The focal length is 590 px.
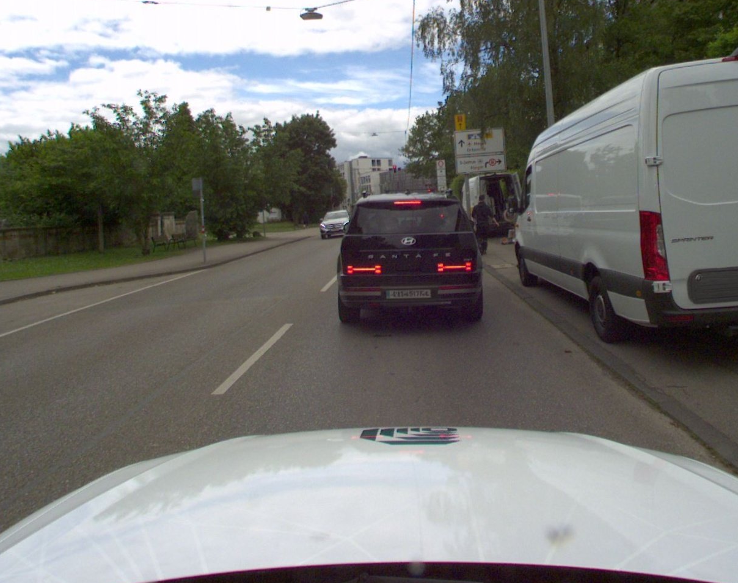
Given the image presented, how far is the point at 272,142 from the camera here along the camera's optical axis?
35949 millimetres

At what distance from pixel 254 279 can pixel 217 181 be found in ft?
69.1

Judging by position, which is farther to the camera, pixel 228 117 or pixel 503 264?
pixel 228 117

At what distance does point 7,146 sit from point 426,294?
3185 cm

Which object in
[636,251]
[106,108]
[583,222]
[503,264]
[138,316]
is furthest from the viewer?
[106,108]

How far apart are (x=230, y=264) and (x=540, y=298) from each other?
14.2m

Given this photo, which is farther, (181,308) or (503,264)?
(503,264)

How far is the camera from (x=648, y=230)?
15.7 feet

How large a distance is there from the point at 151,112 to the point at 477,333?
782 inches

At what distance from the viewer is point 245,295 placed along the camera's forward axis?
11180 millimetres

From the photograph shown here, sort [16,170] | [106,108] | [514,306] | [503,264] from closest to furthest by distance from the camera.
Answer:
[514,306] < [503,264] < [106,108] < [16,170]

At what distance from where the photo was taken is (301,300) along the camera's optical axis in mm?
9952

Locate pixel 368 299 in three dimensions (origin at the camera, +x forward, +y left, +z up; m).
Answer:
(7.19, -0.01, -0.08)

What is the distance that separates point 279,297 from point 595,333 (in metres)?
5.67

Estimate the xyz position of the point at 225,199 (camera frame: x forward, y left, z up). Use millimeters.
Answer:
(33550, 8034, 5177)

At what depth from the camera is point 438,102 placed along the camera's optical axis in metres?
61.8

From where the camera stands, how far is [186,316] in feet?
30.8

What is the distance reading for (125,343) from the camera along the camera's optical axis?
7.66 meters

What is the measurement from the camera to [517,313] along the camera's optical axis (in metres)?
8.18

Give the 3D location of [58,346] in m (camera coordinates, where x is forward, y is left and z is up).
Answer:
(7.89, 3.89, -0.64)

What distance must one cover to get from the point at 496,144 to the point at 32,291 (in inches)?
650

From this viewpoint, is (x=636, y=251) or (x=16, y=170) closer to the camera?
(x=636, y=251)

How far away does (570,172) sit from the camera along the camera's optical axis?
6.86 m
